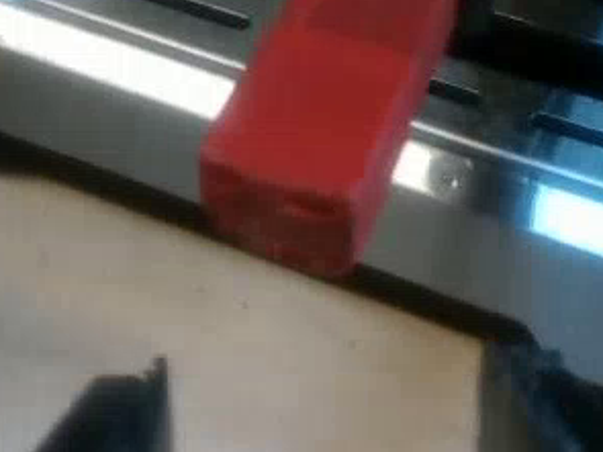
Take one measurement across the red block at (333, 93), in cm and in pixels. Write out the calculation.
Real size ≈ 2.3 cm
Opposite edges: (251, 60), (407, 123)
Apparent size = sqrt((407 - 251)^2 + (123 - 60)^2) = 168 px
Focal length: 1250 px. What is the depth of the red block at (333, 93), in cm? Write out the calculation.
Distance = focal length * real size / apparent size = 1250 * 2.3 / 168 = 17.1 cm
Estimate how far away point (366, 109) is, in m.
0.166
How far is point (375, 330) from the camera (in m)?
0.327
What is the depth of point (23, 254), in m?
0.343
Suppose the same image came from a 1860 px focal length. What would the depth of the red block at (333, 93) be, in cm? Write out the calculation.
Distance = focal length * real size / apparent size = 1860 * 2.3 / 168 = 25.5 cm
